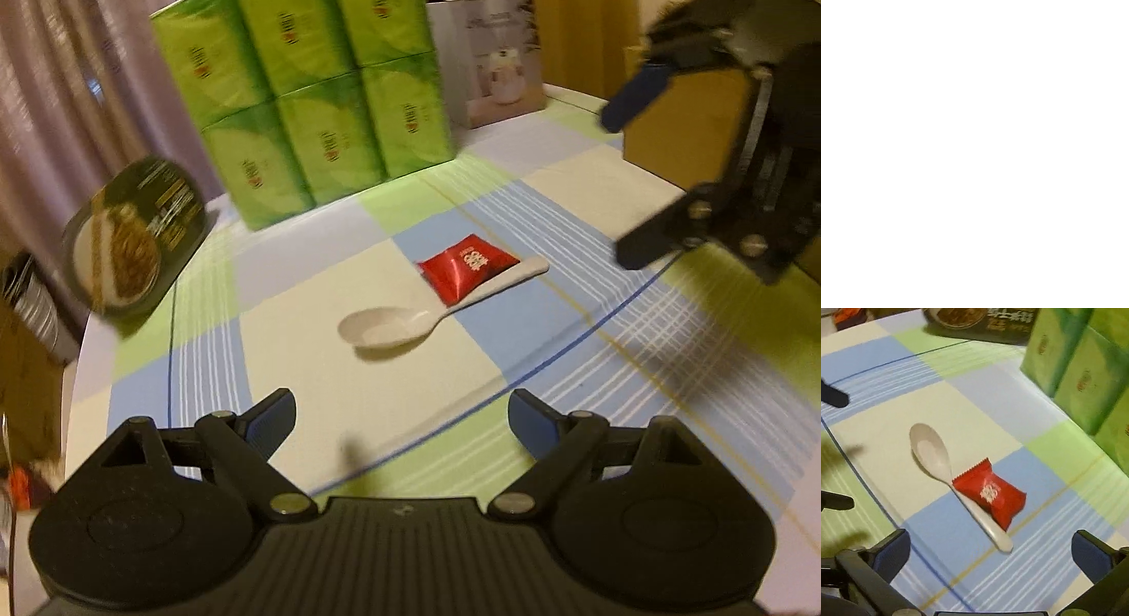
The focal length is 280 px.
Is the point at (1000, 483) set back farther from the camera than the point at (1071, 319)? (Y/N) N.
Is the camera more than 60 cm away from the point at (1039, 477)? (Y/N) N.
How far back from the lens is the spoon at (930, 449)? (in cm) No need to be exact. 29 cm.
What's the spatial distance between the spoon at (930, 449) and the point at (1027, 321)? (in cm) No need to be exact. 31 cm.
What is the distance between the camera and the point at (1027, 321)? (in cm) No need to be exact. 45 cm.
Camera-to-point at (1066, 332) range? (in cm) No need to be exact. 33 cm.
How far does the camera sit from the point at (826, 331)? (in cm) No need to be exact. 77 cm.
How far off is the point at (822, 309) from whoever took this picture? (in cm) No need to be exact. 86 cm.
